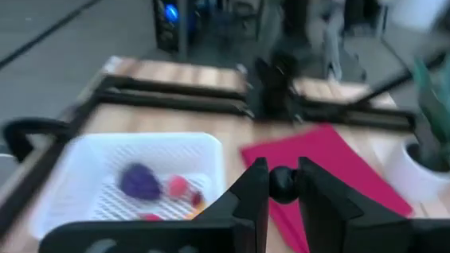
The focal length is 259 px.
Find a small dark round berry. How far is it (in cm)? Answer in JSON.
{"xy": [283, 183], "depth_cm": 10.1}
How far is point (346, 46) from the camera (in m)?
3.139
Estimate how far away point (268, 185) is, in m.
0.081
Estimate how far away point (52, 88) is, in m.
1.812
